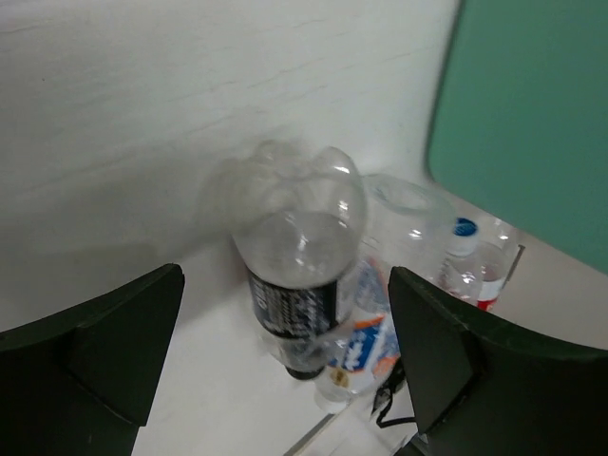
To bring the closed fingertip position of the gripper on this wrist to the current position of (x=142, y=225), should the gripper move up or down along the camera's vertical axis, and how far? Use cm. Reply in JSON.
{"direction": "up", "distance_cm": 1.9}

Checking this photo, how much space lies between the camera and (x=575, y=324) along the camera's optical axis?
0.681 m

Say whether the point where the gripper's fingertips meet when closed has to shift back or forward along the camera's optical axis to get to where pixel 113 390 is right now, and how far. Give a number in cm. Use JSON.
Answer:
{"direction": "back", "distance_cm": 5.3}

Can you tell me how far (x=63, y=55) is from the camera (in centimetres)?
11.1

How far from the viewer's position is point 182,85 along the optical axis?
0.139m

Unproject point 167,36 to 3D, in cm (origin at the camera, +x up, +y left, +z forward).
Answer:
(6.7, 4.4, 12.7)

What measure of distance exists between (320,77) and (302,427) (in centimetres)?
36.5

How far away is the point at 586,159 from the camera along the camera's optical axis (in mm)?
199

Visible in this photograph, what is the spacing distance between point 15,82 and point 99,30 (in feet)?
0.094

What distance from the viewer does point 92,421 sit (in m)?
0.087

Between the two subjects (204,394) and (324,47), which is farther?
(204,394)

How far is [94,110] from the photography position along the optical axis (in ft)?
0.406

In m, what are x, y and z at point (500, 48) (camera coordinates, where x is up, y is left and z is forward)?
(0.105, -0.117, 0.212)

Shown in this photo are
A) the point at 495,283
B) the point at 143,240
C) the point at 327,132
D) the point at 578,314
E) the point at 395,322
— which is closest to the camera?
the point at 395,322

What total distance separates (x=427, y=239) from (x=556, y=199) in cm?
8.4

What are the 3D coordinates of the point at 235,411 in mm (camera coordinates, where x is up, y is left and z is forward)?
(-140, 48, 288)

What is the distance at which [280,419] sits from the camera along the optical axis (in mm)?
354

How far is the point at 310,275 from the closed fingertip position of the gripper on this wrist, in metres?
0.022

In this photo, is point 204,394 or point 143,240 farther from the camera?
point 204,394

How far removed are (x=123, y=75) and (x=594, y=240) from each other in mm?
261

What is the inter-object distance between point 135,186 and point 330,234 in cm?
8.5

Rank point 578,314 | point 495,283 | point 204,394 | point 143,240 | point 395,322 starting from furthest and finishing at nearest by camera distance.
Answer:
point 578,314 → point 495,283 → point 204,394 → point 143,240 → point 395,322

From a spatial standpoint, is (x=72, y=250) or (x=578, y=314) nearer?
(x=72, y=250)

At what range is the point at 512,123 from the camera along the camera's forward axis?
0.222m

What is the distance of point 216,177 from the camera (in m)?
0.169

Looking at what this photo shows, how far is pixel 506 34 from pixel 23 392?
25.9 cm

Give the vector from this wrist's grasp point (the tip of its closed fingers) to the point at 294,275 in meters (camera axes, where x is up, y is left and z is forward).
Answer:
(-0.003, -0.004, 0.019)
